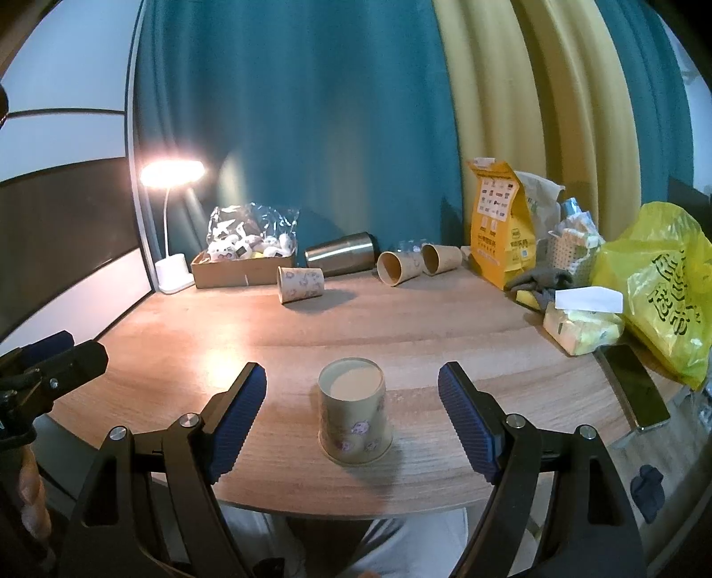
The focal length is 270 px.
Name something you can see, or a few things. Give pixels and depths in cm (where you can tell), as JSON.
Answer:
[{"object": "yellow plastic bag", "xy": [668, 289]}, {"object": "patterned paper cup", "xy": [354, 415], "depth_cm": 19.2}, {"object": "orange bag", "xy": [500, 235], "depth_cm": 47.0}, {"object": "lit desk lamp", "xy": [171, 266], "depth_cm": 58.8}, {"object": "wooden table", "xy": [400, 337], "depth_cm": 39.0}, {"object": "phone", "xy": [634, 384]}]

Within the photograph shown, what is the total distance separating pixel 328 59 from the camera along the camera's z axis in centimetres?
47.5

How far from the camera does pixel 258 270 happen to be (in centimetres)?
58.2

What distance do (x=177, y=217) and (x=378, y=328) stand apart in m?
0.589

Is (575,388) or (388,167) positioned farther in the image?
(388,167)

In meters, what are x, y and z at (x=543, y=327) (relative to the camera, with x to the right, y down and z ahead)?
(0.305, 0.058, 0.364)

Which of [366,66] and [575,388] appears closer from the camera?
[575,388]

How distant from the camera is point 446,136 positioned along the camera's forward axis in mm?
574

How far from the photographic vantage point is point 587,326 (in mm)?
277

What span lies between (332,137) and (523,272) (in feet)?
1.690

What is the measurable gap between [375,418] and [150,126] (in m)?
0.781

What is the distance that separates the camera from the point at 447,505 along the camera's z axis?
0.162 metres

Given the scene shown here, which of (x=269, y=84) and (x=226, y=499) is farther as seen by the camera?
(x=269, y=84)

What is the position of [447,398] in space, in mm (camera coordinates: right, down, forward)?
(38, 44, 102)

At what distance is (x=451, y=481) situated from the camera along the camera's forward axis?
7.16 inches

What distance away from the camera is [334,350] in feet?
1.223

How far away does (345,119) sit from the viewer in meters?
0.551

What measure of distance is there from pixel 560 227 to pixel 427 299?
0.328 meters
